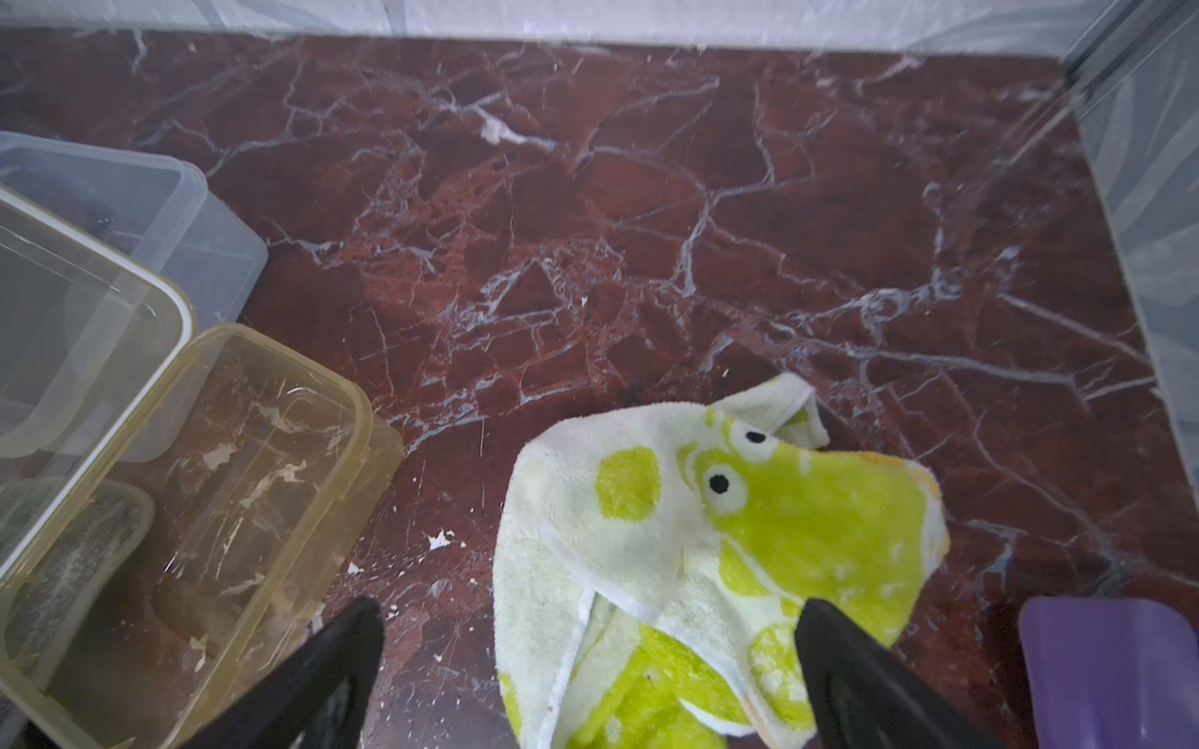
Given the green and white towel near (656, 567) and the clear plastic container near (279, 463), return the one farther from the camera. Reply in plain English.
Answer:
The farther one is the clear plastic container.
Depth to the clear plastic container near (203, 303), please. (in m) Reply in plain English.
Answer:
Roughly 0.268 m.
